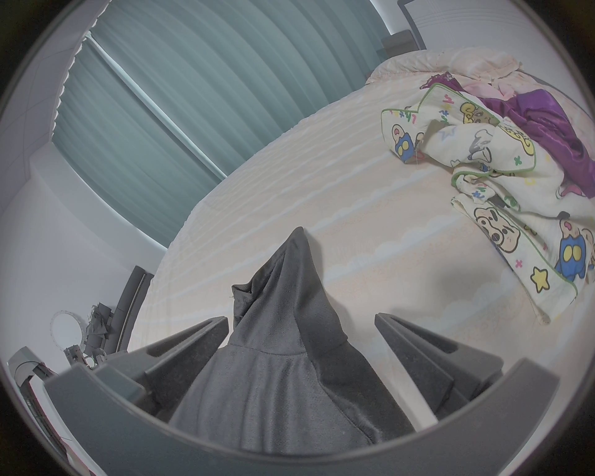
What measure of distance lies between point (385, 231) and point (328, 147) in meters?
0.302

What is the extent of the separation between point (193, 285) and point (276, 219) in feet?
0.893

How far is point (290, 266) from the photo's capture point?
0.179m

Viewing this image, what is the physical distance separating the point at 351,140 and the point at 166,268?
3.009 feet

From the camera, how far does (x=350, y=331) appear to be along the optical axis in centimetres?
12.1

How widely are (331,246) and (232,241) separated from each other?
24.8 centimetres

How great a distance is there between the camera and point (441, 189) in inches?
5.38

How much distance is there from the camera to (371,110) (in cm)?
36.6

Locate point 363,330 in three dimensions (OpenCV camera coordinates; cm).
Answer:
(5.5, 7.5, 11.5)

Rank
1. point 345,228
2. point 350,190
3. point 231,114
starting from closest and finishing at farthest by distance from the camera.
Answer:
point 345,228
point 350,190
point 231,114

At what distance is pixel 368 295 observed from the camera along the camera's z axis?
0.130 metres

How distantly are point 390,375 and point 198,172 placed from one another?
5.852 feet

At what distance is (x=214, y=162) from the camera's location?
4.216ft

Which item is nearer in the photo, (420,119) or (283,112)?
(420,119)

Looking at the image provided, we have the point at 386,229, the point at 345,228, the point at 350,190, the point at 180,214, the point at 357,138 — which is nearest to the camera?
the point at 386,229

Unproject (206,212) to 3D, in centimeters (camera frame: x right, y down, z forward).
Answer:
(-46.5, -13.4, 75.2)

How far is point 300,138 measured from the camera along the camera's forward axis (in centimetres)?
57.2

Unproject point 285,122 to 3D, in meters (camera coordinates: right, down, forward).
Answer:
(-0.093, -0.918, 1.102)

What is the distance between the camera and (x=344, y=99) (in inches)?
26.07

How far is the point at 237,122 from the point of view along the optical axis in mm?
1065

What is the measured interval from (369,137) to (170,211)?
7.141 feet

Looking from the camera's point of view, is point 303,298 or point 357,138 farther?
point 357,138

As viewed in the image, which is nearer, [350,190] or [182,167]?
[350,190]
